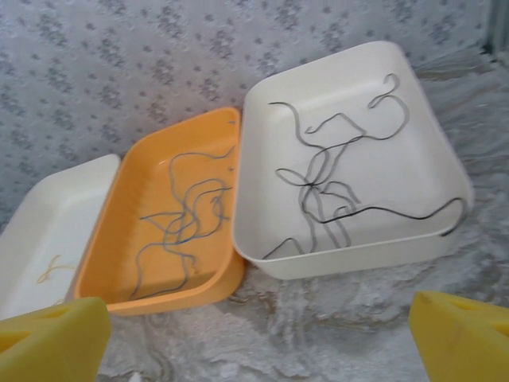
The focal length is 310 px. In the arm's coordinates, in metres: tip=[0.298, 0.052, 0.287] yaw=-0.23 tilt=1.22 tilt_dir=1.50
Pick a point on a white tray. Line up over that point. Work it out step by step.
White tray: at (409, 173)
Spot straight below the gripper: below the image
Gap right in the image ≈ 0.110 m
Gap up in the image ≈ 0.259 m
Image right, in the arm's axes = (cos(yaw), sin(yaw)) = (cos(-0.23), sin(-0.23)) = (0.974, -0.228)
Image up, in the arm's axes = (-sin(yaw), cos(yaw)) = (0.228, 0.974)
Move = gap right · image right + gap up · image up = 0.110 · (0.974, -0.228) + 0.259 · (0.228, 0.974) = (0.166, 0.227) m
Goal = tip + move = (0.298, 0.052) + (0.166, 0.227) = (0.464, 0.279) m
Length of the move = √(0.166² + 0.227²) = 0.281 m
Lined up already (within 0.02 m)? 0.281 ≥ 0.02, so no
